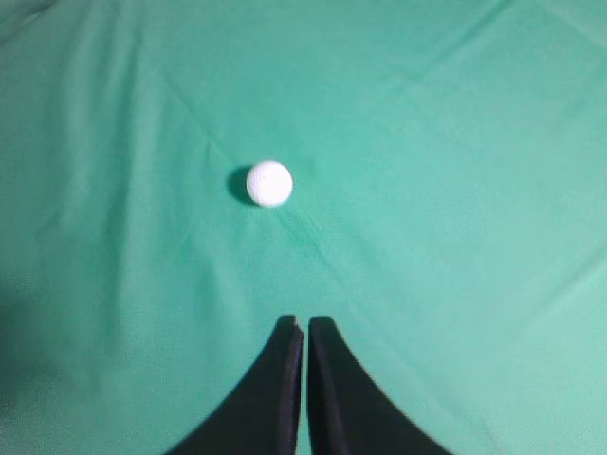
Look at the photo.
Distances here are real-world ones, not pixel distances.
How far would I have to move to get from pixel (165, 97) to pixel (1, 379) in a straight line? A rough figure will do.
311 mm

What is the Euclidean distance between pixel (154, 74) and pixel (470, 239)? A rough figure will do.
364 mm

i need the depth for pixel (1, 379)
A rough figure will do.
429 mm

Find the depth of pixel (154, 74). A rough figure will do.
504 mm

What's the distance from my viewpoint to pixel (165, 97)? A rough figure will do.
493 mm

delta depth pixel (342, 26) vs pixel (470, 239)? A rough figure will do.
86 mm

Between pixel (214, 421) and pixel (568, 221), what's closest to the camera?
Pixel (214, 421)

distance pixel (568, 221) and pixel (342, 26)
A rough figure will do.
278 mm

